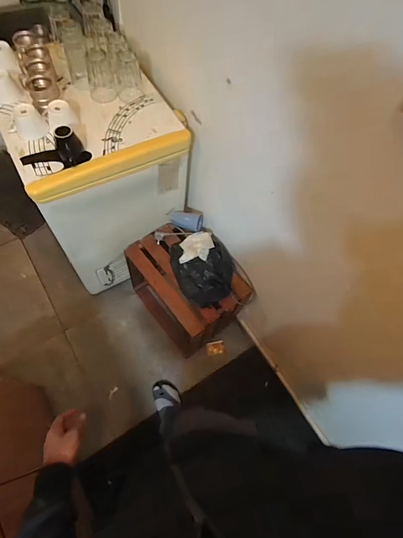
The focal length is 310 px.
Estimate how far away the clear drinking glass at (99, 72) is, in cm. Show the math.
Edge pixels: (94, 48), (104, 103)
True size ≈ 17.9 cm
Size in pixels = √((104 − 94)² + (103 − 48)²) = 56 px
Distance from the camera = focal length × true size ÷ size in pixels = 310 × 17.9 ÷ 56 = 99.1 cm
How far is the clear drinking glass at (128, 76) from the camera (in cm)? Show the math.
Edge pixels: (127, 49), (131, 102)
True size ≈ 16.8 cm
Size in pixels = √((131 − 127)² + (102 − 49)²) = 53 px
Distance from the camera = focal length × true size ÷ size in pixels = 310 × 16.8 ÷ 53 = 98.3 cm
